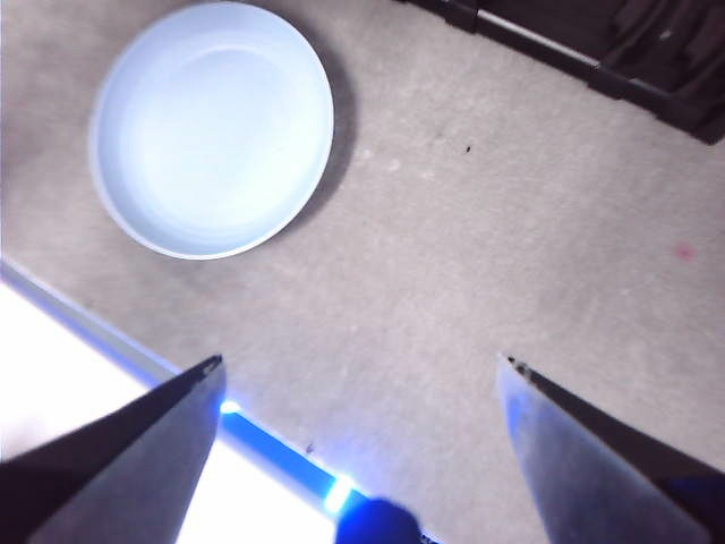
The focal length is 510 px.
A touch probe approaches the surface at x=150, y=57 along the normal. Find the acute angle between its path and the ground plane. 38 deg
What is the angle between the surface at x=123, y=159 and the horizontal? 45 deg
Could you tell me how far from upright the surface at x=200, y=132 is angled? 88 deg
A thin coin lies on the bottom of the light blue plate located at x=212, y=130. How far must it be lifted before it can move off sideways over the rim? 3 centimetres
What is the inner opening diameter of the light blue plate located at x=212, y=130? 18 centimetres
